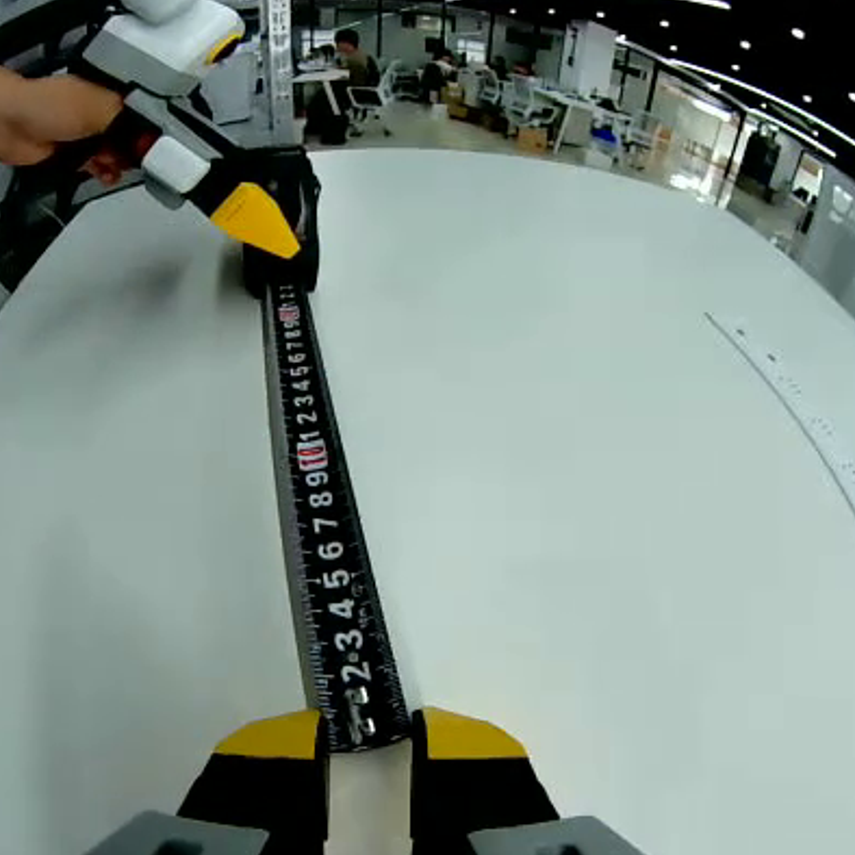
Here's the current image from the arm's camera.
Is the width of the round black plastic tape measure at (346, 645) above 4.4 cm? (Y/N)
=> N
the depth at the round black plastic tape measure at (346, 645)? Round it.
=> ~0.12 m
